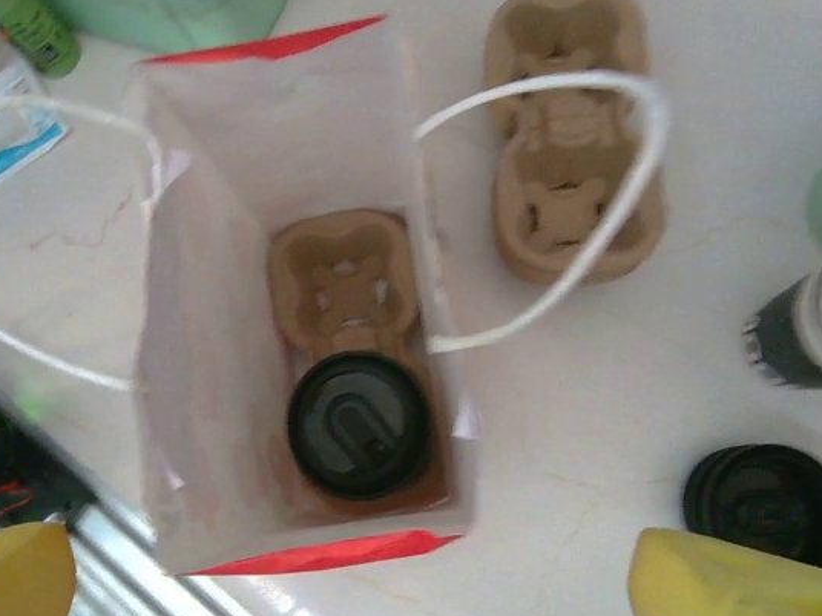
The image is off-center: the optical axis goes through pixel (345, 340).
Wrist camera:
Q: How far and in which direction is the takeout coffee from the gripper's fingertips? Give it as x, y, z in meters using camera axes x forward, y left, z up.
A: 0.255, -0.007, -0.017
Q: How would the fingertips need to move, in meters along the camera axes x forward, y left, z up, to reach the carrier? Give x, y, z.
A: 0.392, 0.001, 0.082
